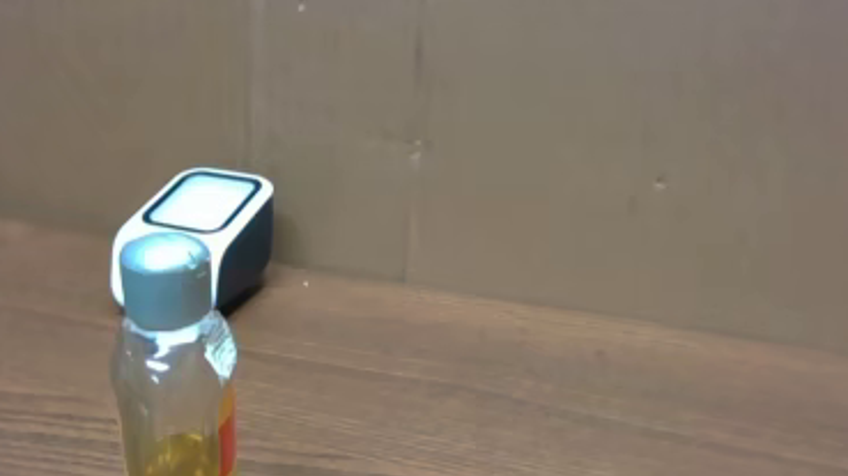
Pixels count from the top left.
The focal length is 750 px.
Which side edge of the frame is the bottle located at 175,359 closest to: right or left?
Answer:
left
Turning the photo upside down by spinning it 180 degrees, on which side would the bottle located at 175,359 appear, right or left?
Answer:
right
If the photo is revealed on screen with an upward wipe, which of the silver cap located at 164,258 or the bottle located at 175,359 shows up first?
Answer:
the bottle
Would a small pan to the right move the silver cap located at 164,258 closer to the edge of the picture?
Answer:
yes
